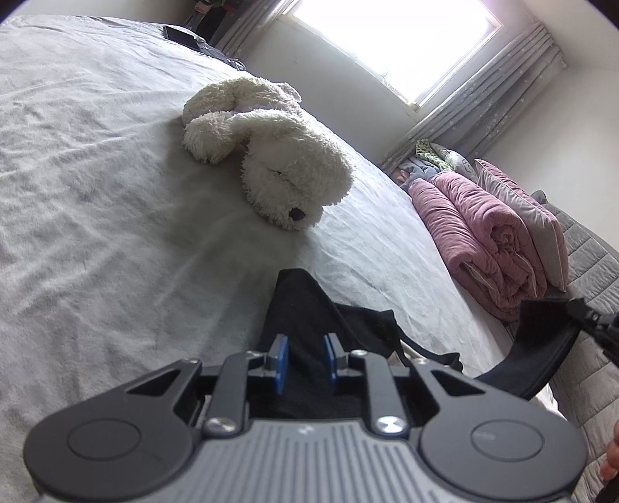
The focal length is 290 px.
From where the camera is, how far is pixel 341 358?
0.360 feet

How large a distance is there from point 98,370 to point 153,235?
0.11 m

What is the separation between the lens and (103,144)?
202 millimetres

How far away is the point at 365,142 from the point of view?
2137 mm

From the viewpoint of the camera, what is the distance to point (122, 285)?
14.6 cm

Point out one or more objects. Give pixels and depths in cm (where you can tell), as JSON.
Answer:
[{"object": "dark band", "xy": [542, 348]}, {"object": "grey bed sheet", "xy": [115, 193], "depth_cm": 18.4}, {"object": "black garment", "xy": [305, 309]}]

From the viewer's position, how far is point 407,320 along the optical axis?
377mm

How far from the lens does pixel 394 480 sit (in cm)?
4.2

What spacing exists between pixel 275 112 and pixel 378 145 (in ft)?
7.01

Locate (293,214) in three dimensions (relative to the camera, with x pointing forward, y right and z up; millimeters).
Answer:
(315, -13, 64)

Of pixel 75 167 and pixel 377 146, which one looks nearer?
pixel 75 167

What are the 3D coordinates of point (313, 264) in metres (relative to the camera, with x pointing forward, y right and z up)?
(0.312, 0.009, 0.009)

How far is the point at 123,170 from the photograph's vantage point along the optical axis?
0.20 metres

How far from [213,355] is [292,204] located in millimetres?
194

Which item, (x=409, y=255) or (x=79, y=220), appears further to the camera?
(x=409, y=255)

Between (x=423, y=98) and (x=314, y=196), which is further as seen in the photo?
(x=423, y=98)

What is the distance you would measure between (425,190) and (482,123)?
1.48 meters

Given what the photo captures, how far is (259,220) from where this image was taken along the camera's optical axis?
297 millimetres
